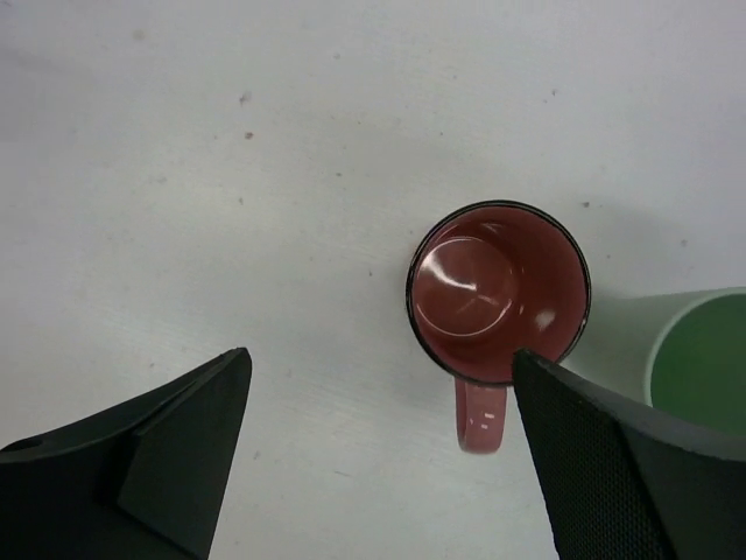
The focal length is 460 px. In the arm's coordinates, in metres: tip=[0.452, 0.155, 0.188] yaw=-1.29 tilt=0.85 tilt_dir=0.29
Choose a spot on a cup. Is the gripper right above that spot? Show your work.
Cup: at (498, 280)
Going straight down, the gripper lands at: (383, 306)
Gap right in the image ≈ 0.077 m
Gap up in the image ≈ 0.018 m
Image right, in the arm's axes = (cos(yaw), sin(yaw)) = (cos(-1.29), sin(-1.29)) = (0.277, -0.961)
Image up, in the arm's axes = (-sin(yaw), cos(yaw)) = (0.961, 0.277)
Move = gap right × image right + gap up × image up = 0.077 × (0.277, -0.961) + 0.018 × (0.961, 0.277) = (0.039, -0.069) m
New position = tip + move = (0.452, 0.155) + (0.039, -0.069) = (0.491, 0.086) m
Length of the move = √(0.039² + (-0.069)²) = 0.079 m
Lined up (within 0.02 m)? 0.079 ≥ 0.02, so no
